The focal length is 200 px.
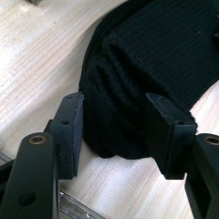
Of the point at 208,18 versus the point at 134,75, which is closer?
the point at 134,75

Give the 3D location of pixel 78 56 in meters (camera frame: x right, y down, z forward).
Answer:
(-0.020, -0.035, 0.129)

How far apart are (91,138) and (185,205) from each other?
87 millimetres

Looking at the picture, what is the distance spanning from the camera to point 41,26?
0.399 ft

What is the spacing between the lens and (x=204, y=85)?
147 mm

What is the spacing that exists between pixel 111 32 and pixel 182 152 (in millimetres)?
68

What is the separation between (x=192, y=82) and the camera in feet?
0.458

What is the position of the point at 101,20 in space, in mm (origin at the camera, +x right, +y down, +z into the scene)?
(-6, -63, 140)

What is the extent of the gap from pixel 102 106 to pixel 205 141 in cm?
4.9

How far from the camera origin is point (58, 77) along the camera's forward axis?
121 mm

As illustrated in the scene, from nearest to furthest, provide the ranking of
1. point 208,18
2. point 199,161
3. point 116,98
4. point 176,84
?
point 199,161
point 116,98
point 176,84
point 208,18

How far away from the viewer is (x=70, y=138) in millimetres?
74

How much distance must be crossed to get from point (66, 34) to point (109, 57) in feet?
0.147

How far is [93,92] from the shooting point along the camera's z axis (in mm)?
101

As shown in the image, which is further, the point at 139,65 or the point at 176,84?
the point at 176,84

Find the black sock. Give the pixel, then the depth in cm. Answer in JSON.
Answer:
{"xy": [161, 58], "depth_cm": 12.7}

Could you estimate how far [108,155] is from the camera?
4.81 inches

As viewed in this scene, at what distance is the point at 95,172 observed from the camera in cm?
12.0
